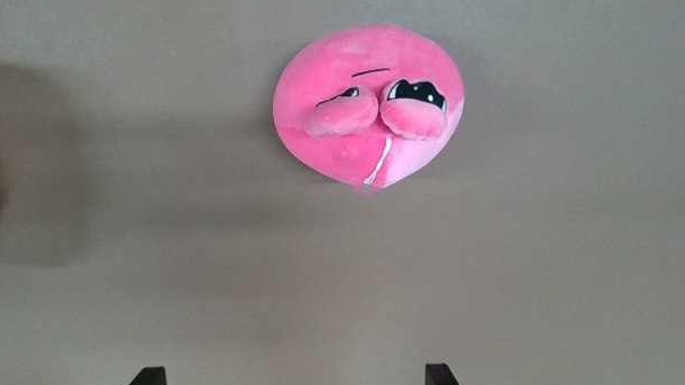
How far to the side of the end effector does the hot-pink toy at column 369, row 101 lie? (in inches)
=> Looks like 1.8 in to the right.
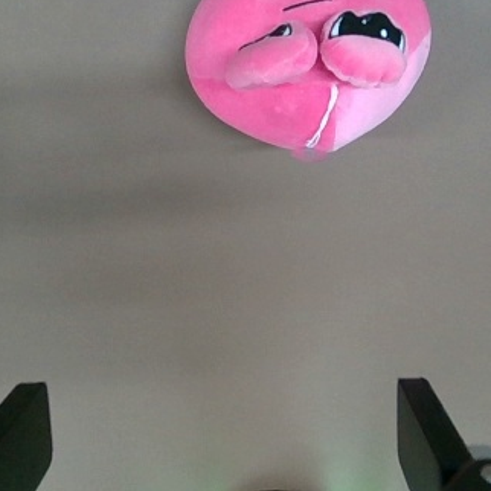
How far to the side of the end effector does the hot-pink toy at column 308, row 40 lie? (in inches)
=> Looks like 1.6 in to the right.
